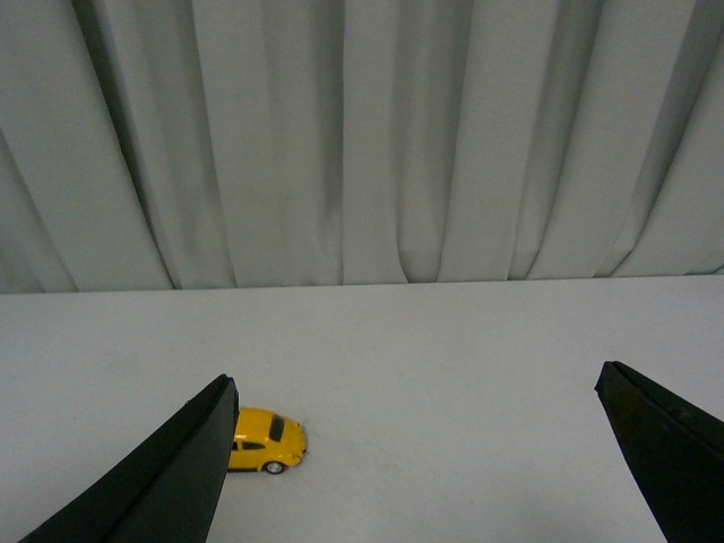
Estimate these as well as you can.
How much distance separates the camera from point x=87, y=52? A rough figure will do. Answer: About 43 cm.
which of point x=134, y=110 and point x=347, y=287 does the camera see from farther away Answer: Point x=347, y=287 is farther.
distance from camera to point x=522, y=510? A rough figure will do. Answer: 35 cm.
How far is point x=209, y=423 from me, looking through this camera? A rough figure will do. Answer: It's roughly 8 cm from the lens.
Tell me which of point x=233, y=348 and point x=275, y=287 sits nearer to the lens. Answer: Point x=233, y=348, it seems.
